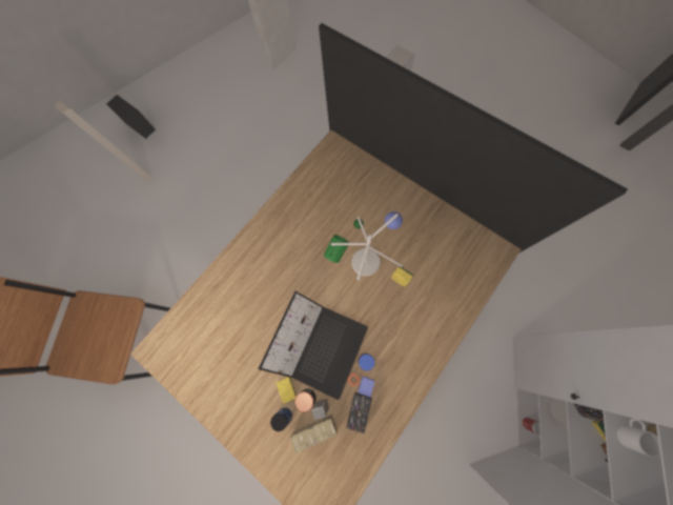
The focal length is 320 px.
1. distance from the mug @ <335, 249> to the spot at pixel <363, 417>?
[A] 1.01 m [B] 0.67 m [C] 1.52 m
[B] 0.67 m
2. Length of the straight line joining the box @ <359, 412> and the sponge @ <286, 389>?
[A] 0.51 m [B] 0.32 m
[B] 0.32 m
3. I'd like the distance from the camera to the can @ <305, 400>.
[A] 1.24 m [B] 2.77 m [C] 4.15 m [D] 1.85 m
[A] 1.24 m
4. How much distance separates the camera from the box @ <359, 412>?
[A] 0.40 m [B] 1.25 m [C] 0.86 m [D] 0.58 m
[B] 1.25 m
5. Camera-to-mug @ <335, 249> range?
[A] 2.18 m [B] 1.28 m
[B] 1.28 m
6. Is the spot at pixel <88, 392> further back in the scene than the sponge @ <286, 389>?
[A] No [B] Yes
[B] Yes
